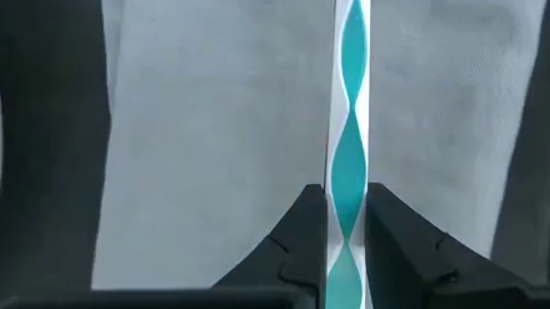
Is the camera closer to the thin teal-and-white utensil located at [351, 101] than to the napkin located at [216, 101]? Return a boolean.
true
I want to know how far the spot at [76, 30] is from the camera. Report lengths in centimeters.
~13.6 cm
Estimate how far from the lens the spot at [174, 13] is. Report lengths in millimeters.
~120 mm
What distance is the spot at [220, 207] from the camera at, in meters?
~0.131 m
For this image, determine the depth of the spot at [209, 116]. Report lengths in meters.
~0.126 m
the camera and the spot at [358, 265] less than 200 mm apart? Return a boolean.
true
